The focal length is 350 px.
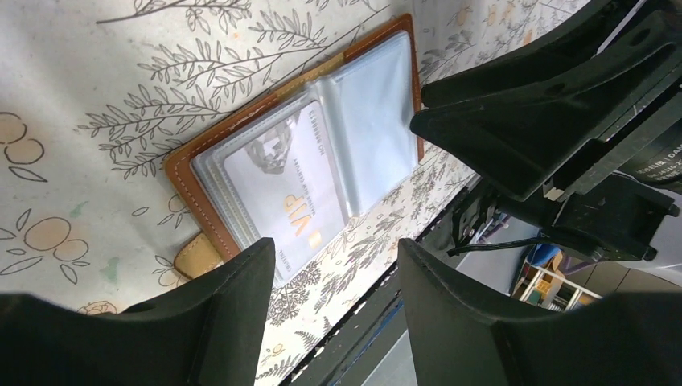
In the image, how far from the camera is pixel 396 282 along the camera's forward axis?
1.095 ft

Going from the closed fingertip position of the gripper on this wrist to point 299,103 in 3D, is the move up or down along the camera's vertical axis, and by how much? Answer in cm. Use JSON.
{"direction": "up", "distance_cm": 6.1}

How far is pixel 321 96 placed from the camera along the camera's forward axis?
6.48 inches

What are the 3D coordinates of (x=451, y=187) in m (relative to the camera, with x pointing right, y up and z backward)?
(0.108, 0.009, -0.343)

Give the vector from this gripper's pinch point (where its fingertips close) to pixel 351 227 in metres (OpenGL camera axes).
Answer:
(0.008, -0.003, -0.094)

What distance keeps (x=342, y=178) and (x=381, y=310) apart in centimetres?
18.5

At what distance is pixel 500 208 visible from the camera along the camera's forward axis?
415mm

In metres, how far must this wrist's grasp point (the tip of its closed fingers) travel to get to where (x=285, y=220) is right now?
0.039

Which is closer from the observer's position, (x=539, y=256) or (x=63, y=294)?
(x=63, y=294)

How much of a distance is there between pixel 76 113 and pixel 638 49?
0.206 metres

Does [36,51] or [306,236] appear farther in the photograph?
[306,236]

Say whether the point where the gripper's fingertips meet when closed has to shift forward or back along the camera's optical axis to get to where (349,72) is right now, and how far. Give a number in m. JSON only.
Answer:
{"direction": "forward", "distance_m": 0.022}

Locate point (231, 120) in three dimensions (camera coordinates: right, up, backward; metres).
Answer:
(-0.047, 0.032, -0.145)

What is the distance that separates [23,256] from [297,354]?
0.189 m

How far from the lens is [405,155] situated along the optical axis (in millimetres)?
236

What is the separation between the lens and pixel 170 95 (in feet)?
0.413

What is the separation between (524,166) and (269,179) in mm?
141

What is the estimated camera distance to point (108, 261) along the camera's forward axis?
0.133 m

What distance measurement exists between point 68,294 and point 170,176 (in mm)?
57

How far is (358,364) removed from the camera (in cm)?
34.0

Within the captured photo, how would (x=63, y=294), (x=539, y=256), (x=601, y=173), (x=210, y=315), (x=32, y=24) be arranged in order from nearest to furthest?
(x=210, y=315) → (x=32, y=24) → (x=63, y=294) → (x=601, y=173) → (x=539, y=256)

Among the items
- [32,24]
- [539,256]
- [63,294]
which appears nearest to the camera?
[32,24]

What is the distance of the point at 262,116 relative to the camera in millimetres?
148

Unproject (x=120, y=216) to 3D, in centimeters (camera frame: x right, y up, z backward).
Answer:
(-8.4, -0.8, -13.0)

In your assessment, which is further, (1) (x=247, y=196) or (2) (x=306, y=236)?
(2) (x=306, y=236)

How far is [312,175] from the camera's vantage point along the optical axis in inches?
7.00

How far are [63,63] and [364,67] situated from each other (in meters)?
0.124
